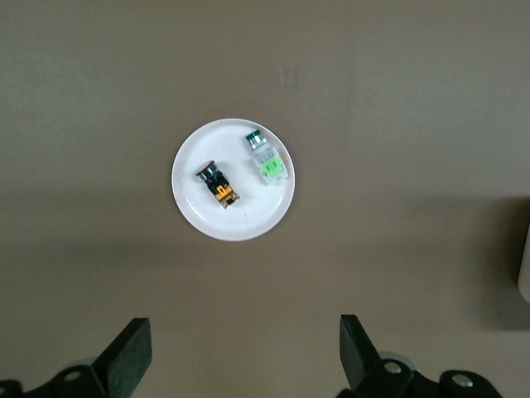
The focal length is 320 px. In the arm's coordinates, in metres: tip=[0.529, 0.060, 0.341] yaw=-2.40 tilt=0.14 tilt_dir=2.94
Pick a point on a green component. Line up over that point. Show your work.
Green component: at (271, 167)
Going straight down, the gripper lands at: (243, 198)
Offset right in the picture ≈ 0.042 m
Offset up in the picture ≈ 0.049 m
Picture right, in the arm's axes = (cos(yaw), sin(yaw)) = (cos(-2.40), sin(-2.40)) = (-0.737, -0.675)
Picture up, in the arm's axes = (-sin(yaw), cos(yaw)) = (0.675, -0.737)
Move = offset right · picture right + offset up · picture up = 0.042 · (-0.737, -0.675) + 0.049 · (0.675, -0.737) = (0.002, -0.064) m
Target = tip + move = (0.529, 0.060) + (0.002, -0.064) = (0.531, -0.004) m
Length of the move = √(0.002² + (-0.064)²) = 0.064 m
Lined up to begin with (within 0.02 m)? 0.064 ≥ 0.02, so no
